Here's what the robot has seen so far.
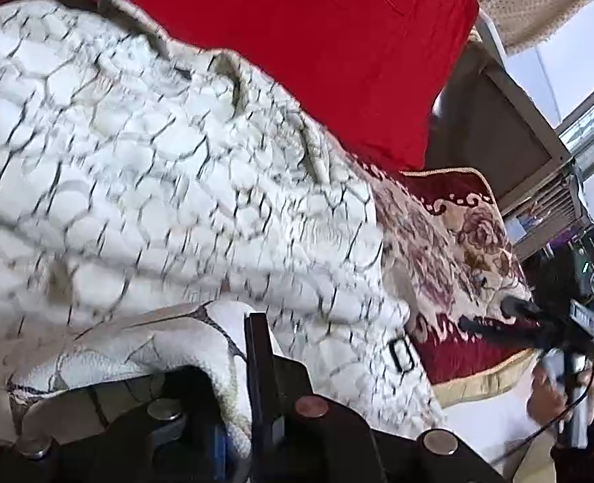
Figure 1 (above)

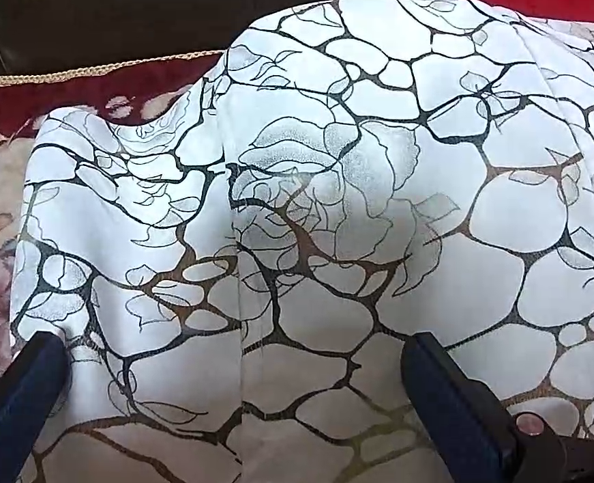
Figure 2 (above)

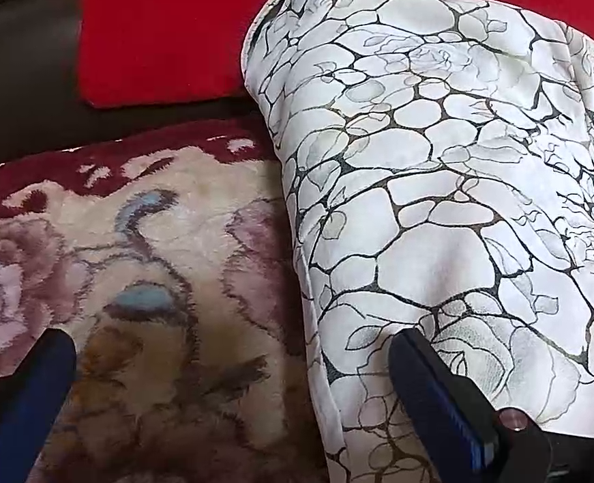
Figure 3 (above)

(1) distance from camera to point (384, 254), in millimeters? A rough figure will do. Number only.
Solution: 148
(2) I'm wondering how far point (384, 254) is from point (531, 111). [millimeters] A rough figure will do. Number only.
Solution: 132
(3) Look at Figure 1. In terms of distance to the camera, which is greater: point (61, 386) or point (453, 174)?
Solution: point (453, 174)
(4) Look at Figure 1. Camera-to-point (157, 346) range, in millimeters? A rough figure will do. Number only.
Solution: 102
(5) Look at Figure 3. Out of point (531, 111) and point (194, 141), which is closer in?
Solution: point (531, 111)
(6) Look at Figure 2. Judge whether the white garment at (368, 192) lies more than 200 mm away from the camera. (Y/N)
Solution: N
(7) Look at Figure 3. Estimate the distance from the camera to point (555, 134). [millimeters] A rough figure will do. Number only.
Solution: 187
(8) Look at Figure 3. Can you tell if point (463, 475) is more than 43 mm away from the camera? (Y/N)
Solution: Y
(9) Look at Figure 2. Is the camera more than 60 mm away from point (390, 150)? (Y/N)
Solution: Y
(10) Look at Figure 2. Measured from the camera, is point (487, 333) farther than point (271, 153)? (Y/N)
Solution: N
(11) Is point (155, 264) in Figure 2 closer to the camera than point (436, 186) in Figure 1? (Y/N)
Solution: Y
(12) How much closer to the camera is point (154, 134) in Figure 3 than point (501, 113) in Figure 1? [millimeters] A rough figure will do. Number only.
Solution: 900
